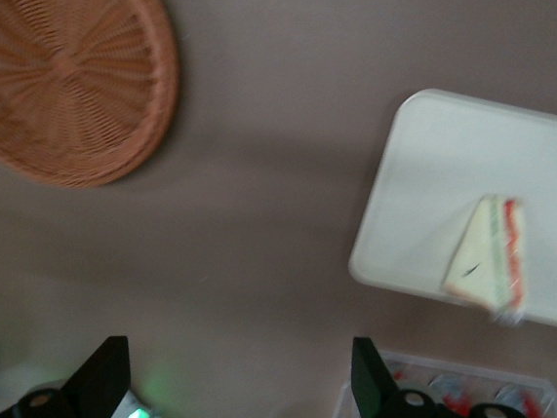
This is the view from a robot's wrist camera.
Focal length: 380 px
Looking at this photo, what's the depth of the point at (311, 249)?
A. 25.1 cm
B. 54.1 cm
B
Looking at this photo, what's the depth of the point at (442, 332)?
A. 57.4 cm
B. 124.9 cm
A
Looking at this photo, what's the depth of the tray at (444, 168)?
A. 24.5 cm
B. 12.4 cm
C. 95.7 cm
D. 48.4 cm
D
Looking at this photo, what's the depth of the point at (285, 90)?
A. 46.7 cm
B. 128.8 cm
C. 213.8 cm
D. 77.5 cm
A
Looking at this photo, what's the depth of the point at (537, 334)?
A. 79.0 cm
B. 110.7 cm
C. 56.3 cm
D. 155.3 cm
C
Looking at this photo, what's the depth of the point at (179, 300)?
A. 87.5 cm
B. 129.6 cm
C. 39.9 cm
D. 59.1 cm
D
